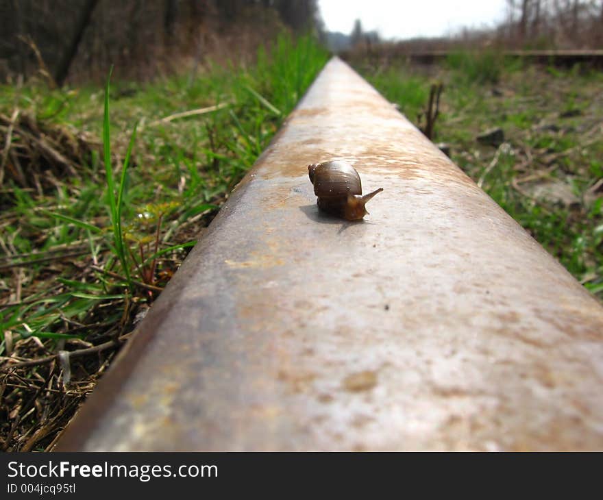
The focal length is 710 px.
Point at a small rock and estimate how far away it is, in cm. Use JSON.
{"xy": [554, 192], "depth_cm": 90.5}
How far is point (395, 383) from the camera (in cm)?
37.6
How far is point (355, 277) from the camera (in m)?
0.41
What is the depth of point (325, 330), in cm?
38.9
